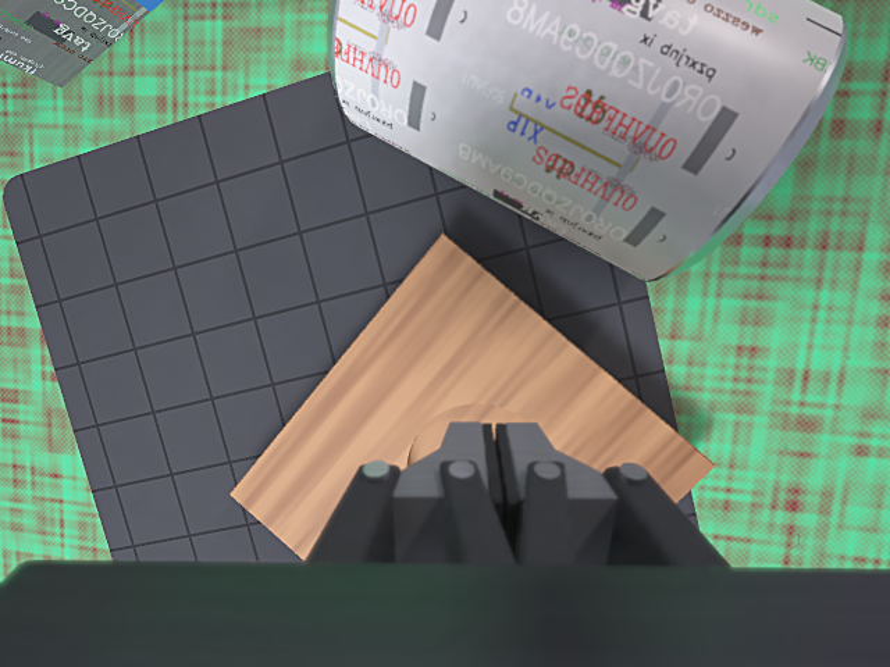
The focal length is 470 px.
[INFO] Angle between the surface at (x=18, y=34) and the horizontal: 90°
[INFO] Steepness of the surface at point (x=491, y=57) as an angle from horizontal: 26°
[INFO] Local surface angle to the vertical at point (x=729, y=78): 88°
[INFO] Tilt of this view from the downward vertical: 9°
